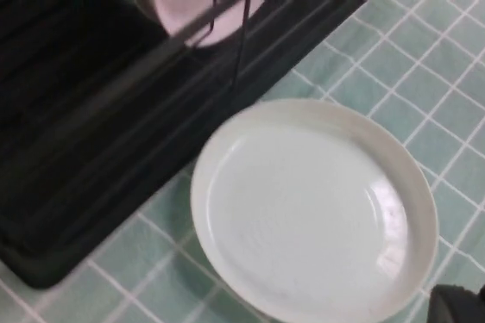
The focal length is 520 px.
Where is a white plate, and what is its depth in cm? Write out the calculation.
Position in the image: (312, 204)
Opposite edges: (203, 149), (422, 280)
Size in the image = √((422 - 203)² + (280 - 149)²) = 255 px
Real size ≈ 18.7 cm
Distance = focal length × real size / size in the image = 520 × 18.7 / 255 = 38.1 cm
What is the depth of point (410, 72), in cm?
47.9
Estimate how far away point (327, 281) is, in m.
0.379
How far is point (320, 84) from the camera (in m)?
0.464
